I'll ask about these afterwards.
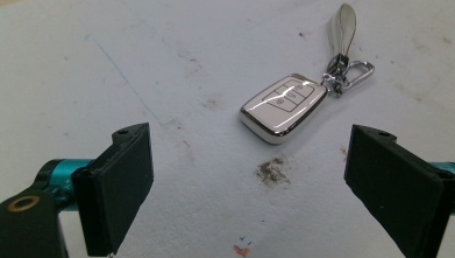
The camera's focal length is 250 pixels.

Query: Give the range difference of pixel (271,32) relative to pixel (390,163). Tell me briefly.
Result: Just about 7.1 inches.
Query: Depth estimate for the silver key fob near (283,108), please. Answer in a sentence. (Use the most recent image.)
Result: It's 7.4 inches away.
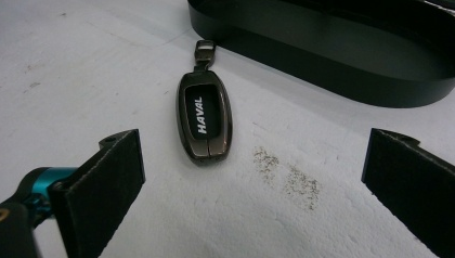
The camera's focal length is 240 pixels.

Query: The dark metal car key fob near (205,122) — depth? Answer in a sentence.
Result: I'd estimate 6.8 inches.
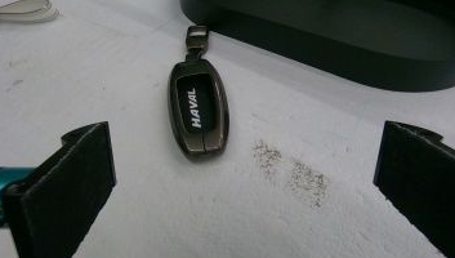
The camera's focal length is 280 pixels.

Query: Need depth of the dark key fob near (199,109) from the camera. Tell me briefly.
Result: Estimated at 7.5 inches.
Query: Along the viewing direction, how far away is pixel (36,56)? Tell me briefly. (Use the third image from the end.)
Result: Depth: 9.3 inches.
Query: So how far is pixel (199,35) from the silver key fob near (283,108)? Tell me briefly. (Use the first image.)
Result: Around 5.0 inches, point to point.
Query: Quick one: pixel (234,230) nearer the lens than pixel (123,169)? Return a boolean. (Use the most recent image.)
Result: True
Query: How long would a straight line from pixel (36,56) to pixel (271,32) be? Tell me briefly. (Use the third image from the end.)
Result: 9.1 inches
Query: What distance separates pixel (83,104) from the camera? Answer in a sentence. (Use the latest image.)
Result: That's 8.5 inches.
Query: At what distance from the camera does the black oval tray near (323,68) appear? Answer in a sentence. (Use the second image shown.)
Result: That's 7.8 inches.
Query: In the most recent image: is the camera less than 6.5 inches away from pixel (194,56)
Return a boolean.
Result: False
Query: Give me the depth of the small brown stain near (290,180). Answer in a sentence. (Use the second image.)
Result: It's roughly 6.1 inches from the lens.
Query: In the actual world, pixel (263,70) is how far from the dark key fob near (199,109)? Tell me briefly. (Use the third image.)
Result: Just about 2.8 inches.
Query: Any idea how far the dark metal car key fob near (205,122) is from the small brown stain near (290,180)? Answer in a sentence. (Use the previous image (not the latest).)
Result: It's about 2.8 inches.
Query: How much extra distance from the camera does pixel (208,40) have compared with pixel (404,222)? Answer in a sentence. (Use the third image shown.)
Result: It's 4.2 inches deeper.
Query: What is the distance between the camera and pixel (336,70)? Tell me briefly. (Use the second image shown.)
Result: Depth: 7.6 inches.
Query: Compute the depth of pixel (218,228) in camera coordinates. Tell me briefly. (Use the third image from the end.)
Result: 6.0 inches or so.
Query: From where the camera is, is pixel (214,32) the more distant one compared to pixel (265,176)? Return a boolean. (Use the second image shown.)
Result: True
